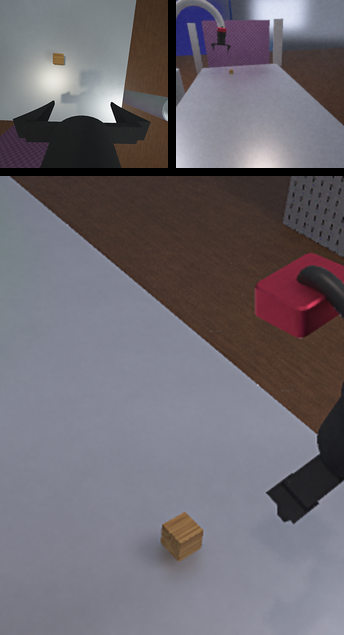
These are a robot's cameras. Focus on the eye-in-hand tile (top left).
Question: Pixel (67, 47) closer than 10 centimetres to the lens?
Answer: No.

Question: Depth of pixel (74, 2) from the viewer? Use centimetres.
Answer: The depth is 26.4 centimetres.

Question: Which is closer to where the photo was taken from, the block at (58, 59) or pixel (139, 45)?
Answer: The block at (58, 59), I think.

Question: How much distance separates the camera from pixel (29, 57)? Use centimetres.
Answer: Its depth is about 25.0 centimetres.

